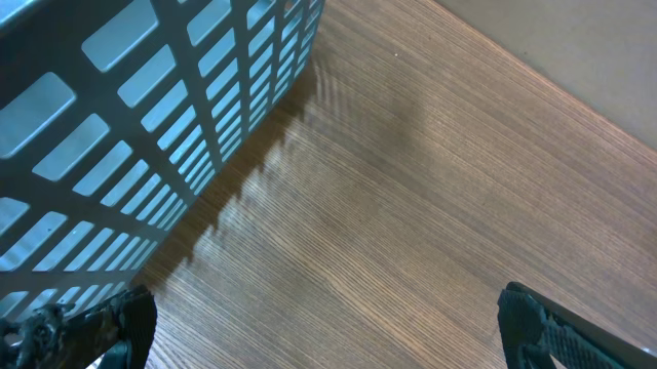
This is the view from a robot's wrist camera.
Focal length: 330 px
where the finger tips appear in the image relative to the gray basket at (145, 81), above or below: below
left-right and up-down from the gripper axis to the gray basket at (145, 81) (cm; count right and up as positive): -6.9, 5.3
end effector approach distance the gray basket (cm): 5.9
